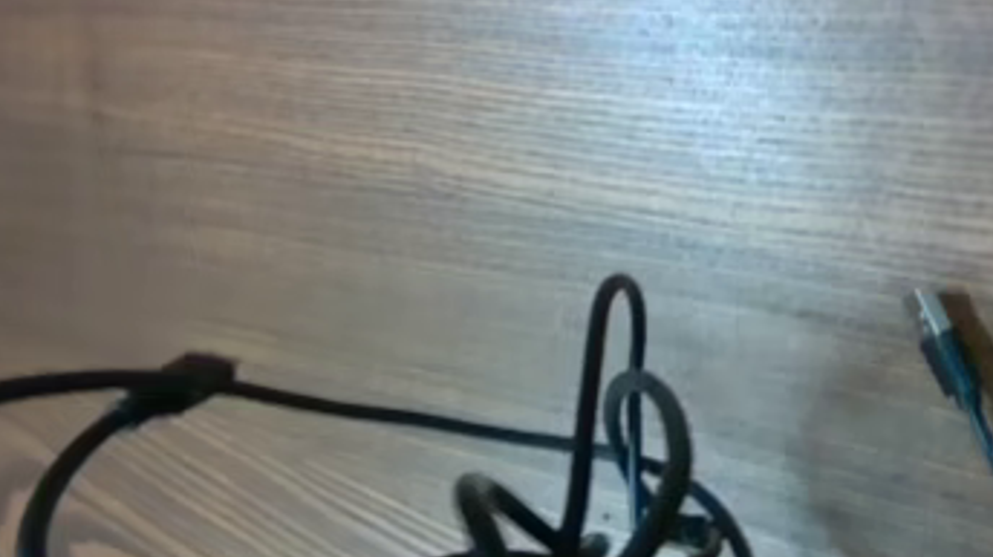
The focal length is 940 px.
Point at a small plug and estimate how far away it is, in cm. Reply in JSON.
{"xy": [945, 350], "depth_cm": 23.7}
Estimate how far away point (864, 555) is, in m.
0.264
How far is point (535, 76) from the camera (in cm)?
29.3
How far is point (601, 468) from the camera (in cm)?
30.9
